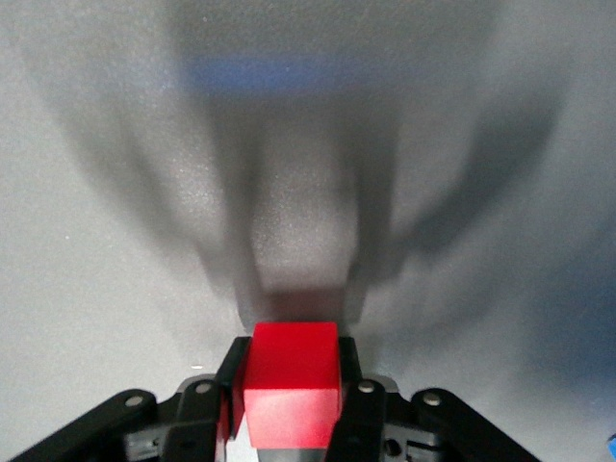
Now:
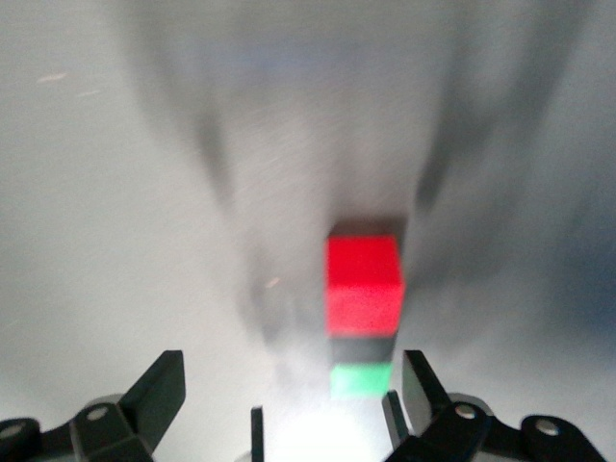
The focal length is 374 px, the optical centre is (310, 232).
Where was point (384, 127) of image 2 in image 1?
[304, 202]
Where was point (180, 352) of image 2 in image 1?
on the gripper
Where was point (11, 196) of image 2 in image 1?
out of view
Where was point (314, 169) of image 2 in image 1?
[222, 252]
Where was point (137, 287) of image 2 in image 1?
[22, 388]
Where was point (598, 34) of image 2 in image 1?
[554, 91]
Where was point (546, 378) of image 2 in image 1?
[520, 439]
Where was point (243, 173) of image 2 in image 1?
[133, 260]
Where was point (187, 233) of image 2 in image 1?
[74, 327]
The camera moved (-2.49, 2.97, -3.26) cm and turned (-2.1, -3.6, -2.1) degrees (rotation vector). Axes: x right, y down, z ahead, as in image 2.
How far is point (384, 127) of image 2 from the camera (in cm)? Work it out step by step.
Same point in image 1: (304, 202)
Lens distortion: small
With the camera's turn undone = (304, 202) rotated by (2.1, 3.6, 2.1) degrees = (329, 188)
Shift in y = 188 - 127 = 61 px
Pixels from centre = 188 - 232 = -44 px
Depth = (focal length · move down - pixels from centre · move ahead) / shift = (374 · 2.97 - (-44) · (-3.26)) / 61 = (1110.78 - 143.44) / 61 = 967.34 / 61 = 15.9 cm
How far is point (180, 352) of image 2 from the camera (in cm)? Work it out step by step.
Same point in image 1: it moves with the camera, so can't triangulate
Estimated depth ≈ 14.8 cm
